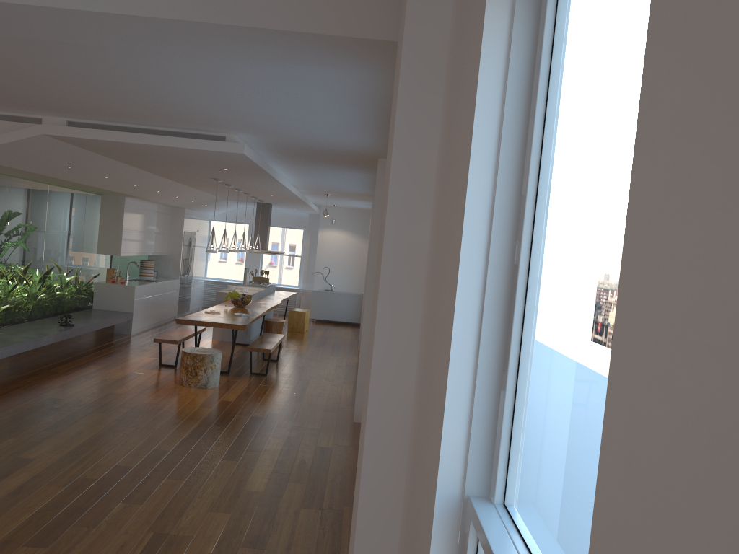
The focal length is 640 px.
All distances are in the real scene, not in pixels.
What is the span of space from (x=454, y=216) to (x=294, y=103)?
10.6 feet

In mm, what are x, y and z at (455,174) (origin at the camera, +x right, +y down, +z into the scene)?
(182, -218, 1360)

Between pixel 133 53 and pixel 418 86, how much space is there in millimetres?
2289

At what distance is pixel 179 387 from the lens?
288 inches

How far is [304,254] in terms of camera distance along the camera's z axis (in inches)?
617

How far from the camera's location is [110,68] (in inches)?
151

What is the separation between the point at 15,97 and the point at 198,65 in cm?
236

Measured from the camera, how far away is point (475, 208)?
1.17 m

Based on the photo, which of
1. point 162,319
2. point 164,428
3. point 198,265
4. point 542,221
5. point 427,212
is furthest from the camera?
point 198,265

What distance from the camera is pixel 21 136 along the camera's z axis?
224 inches

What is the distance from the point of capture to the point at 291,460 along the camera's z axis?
5.24 meters

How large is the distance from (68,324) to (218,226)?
7.42 m

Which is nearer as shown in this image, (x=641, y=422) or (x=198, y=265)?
(x=641, y=422)

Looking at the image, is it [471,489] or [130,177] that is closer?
[471,489]

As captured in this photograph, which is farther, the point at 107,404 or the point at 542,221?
the point at 107,404

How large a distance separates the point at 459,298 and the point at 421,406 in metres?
0.48

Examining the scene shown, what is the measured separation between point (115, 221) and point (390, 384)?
979cm

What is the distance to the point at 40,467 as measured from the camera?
460cm

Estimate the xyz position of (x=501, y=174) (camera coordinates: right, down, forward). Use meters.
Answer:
(0.24, -0.19, 1.16)

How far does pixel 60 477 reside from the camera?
4.44 meters

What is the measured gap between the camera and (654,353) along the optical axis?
37cm

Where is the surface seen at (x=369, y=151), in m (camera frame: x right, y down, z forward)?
(0.00, -1.19, 6.09)

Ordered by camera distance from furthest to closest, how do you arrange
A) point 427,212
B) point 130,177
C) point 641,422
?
1. point 130,177
2. point 427,212
3. point 641,422
